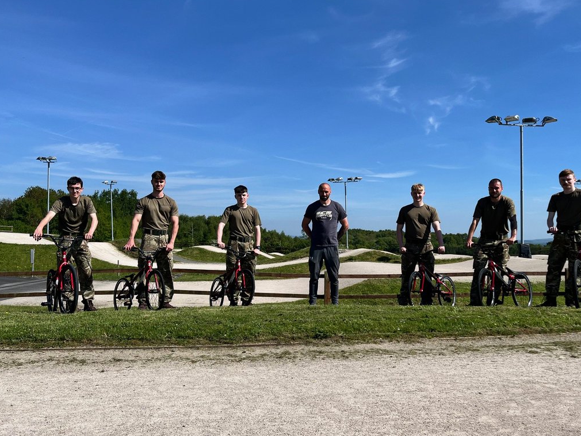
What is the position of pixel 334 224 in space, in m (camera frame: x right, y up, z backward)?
(0.75, -0.11, -8.83)

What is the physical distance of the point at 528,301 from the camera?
28.9ft

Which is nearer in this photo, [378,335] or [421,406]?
[421,406]

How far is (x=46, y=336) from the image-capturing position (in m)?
6.48

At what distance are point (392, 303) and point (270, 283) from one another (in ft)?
29.6

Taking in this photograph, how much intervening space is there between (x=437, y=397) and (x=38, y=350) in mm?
4590

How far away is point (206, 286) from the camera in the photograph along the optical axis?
20922 mm

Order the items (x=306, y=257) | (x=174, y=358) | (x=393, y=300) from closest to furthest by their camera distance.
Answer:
(x=174, y=358)
(x=393, y=300)
(x=306, y=257)

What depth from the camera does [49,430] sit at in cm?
345

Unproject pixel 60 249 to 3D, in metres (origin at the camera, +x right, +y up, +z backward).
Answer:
(-3.71, -0.52, -8.60)

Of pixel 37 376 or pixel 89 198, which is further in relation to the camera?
pixel 89 198

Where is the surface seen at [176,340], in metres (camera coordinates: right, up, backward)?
(-1.35, -1.47, -6.27)

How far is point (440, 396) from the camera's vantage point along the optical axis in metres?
3.96

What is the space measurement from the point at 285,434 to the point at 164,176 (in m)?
6.19

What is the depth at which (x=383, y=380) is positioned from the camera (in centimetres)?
448

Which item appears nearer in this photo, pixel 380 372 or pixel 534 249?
pixel 380 372

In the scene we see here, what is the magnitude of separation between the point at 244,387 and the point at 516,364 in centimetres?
264

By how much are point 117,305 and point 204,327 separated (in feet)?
10.0

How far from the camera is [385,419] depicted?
3482 millimetres

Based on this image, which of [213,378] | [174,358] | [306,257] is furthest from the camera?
[306,257]

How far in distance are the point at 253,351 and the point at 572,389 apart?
10.4 feet

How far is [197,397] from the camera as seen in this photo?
4.09 meters

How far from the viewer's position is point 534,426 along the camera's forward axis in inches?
130
